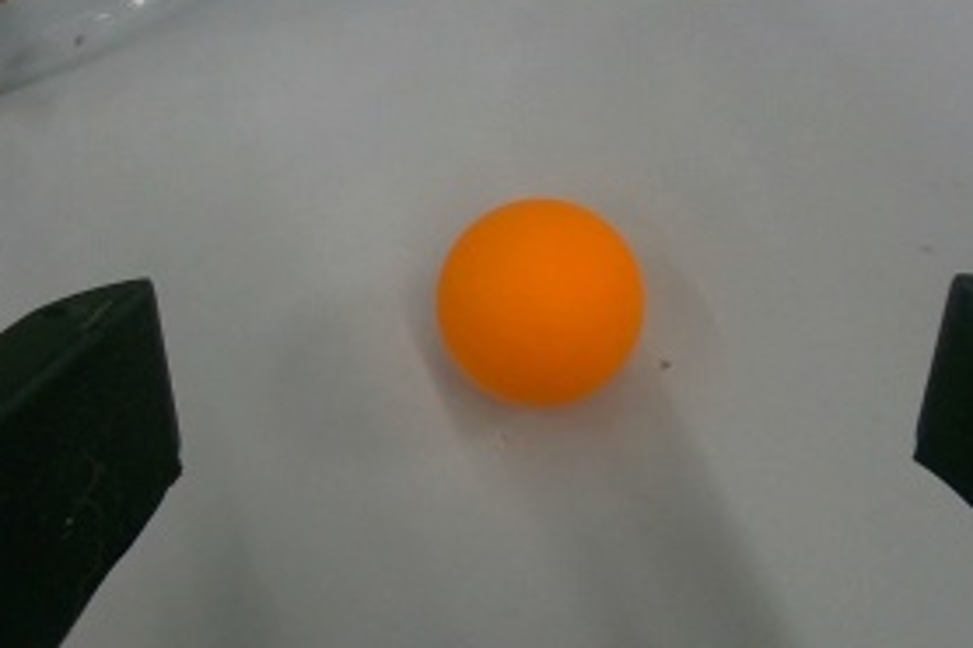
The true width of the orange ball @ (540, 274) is 1.5 inches.
